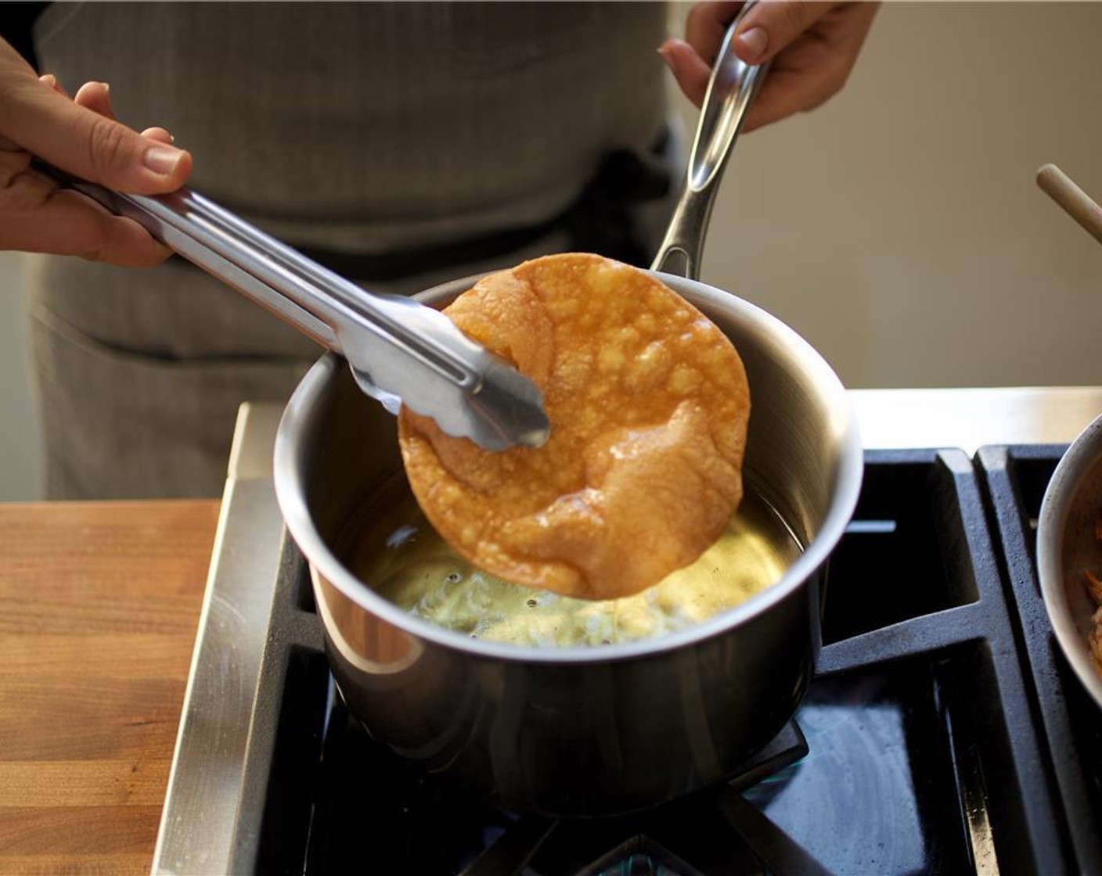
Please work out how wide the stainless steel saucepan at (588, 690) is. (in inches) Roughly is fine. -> Best guess: 7 in.
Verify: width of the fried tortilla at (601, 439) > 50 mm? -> Yes
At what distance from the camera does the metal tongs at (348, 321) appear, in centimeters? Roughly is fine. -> Roughly 62 cm.
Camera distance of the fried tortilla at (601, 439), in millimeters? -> Looks like 641 mm.
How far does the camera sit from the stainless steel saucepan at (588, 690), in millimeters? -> Its depth is about 574 mm.
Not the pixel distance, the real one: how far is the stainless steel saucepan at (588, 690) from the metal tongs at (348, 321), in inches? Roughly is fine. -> Around 6 in, point to point.
